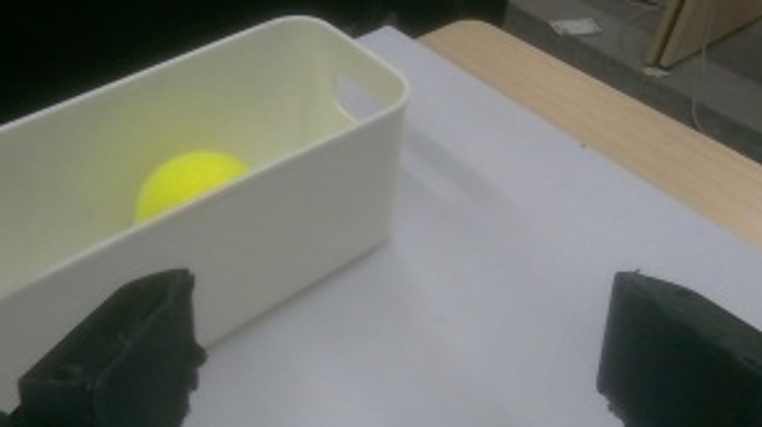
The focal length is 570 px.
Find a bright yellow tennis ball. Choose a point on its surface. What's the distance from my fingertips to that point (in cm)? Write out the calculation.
Where the fingertips would meet: pixel (391, 296), depth ≈ 11.2 cm
Bright yellow tennis ball: pixel (195, 172), depth ≈ 27.0 cm
Ahead = object depth - fingertip depth = 27.0 - 11.2 = 15.8 cm
Right of the fingertips ≈ -8.1 cm
Down from the fingertips ≈ -5.0 cm
Total distance = √(ahead² + right² + down²) = √(15.8² + (-8.1)² + (-5.0)²) = 18.4 cm
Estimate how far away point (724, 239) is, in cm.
31.0
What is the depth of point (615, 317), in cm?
9.4
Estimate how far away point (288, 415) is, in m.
0.254
